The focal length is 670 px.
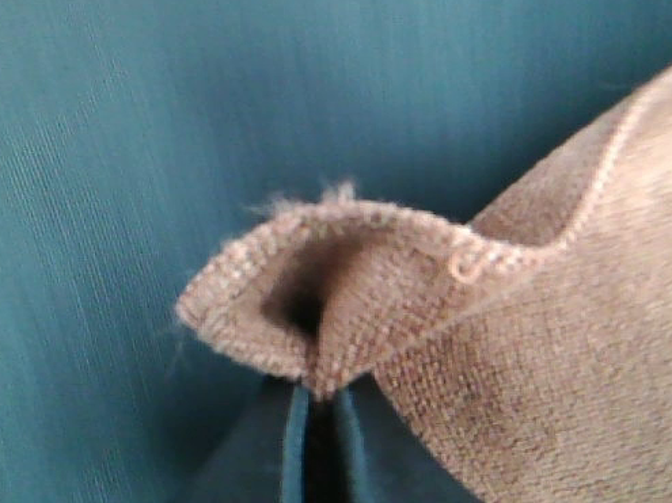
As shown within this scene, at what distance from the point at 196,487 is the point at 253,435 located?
0.040 feet

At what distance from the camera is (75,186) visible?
15.2cm

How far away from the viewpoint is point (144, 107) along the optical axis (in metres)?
0.15

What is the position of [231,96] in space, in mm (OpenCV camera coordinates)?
(-25, -36, 155)

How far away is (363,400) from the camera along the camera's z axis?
0.10 meters

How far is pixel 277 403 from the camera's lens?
96 millimetres

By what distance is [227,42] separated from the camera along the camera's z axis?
15.4cm

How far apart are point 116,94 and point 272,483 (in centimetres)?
10.6

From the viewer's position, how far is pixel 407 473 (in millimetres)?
80

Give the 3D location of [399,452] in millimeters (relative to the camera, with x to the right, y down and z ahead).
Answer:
(8, 25, 85)

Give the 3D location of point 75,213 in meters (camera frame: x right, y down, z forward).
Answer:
(-0.060, -0.009, 0.152)

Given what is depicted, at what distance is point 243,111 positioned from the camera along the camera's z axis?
0.16m

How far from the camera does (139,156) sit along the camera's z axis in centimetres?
15.3

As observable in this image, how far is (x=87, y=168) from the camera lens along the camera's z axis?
15.2 centimetres
